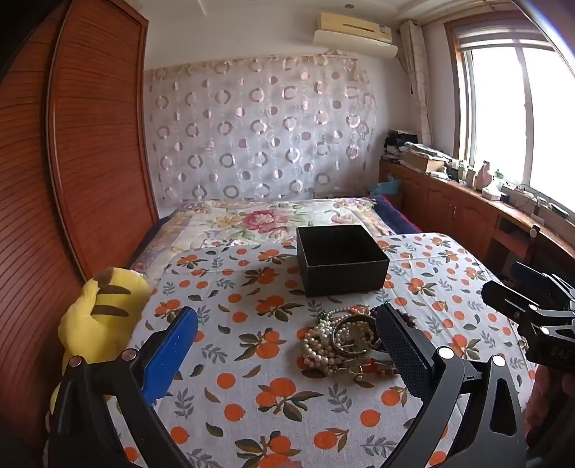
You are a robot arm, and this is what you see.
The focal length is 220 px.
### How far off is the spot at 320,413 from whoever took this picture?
0.171m.

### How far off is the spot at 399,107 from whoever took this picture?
1.859m.

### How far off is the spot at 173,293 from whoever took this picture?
0.330m.

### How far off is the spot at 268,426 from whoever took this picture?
0.159m.

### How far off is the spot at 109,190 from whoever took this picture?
0.729m.

